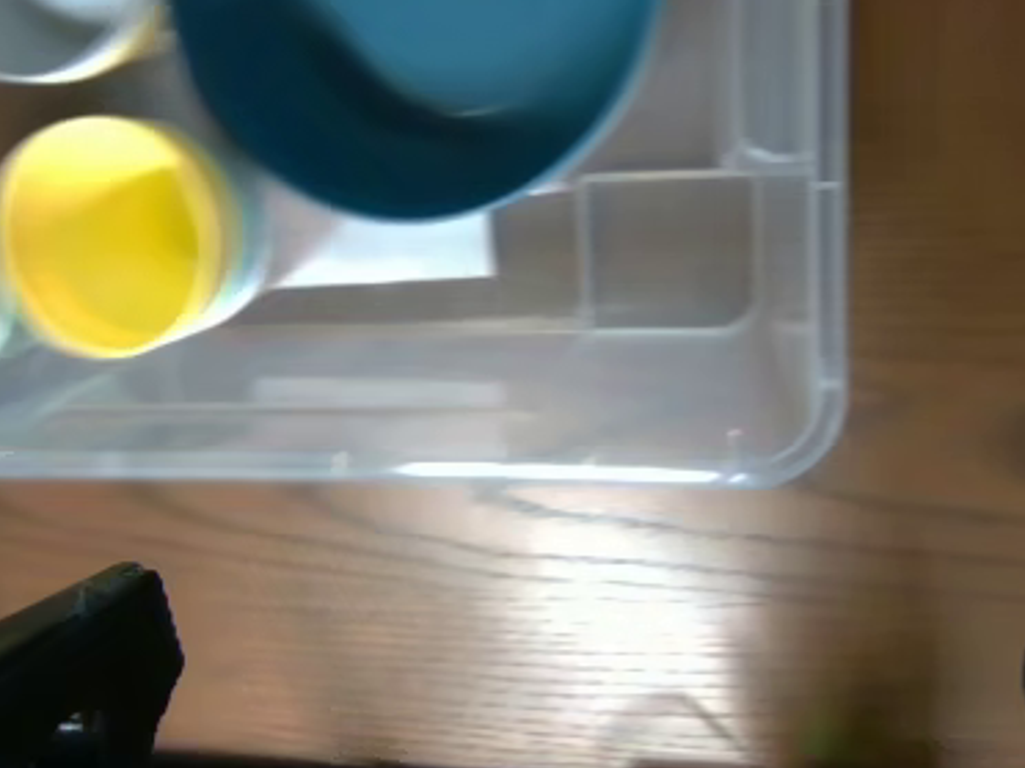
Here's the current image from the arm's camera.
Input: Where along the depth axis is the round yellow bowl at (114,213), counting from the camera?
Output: Roughly 0.291 meters from the viewpoint.
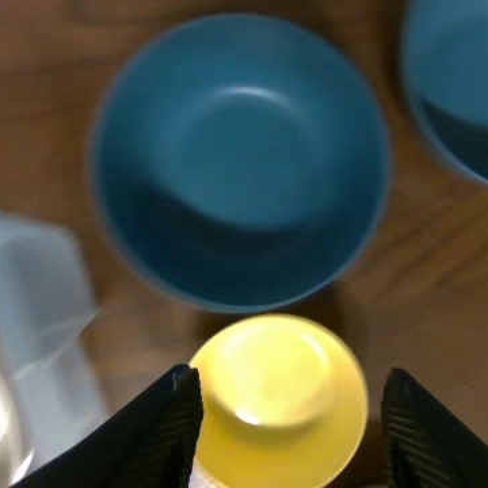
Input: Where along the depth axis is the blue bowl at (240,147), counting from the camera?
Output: Roughly 0.316 meters from the viewpoint.
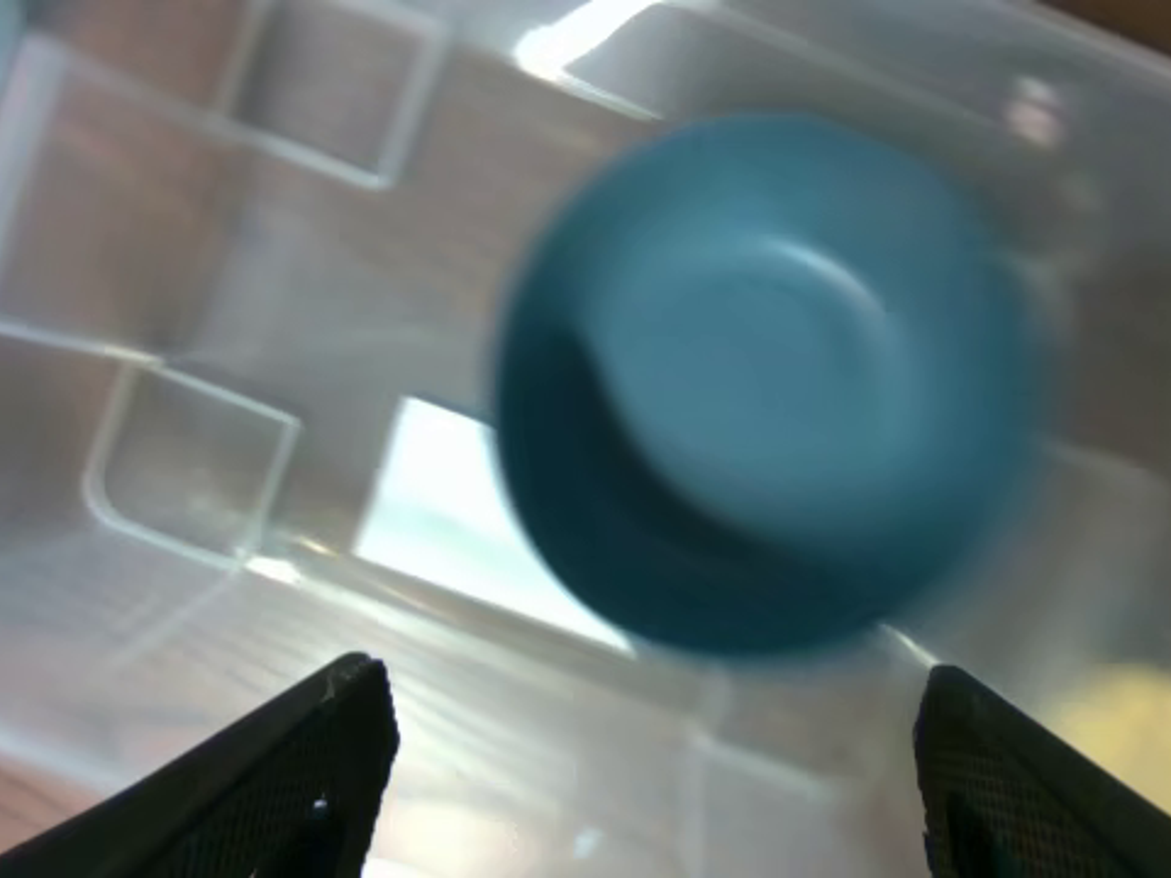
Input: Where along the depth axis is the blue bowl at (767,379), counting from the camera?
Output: Roughly 0.299 meters from the viewpoint.
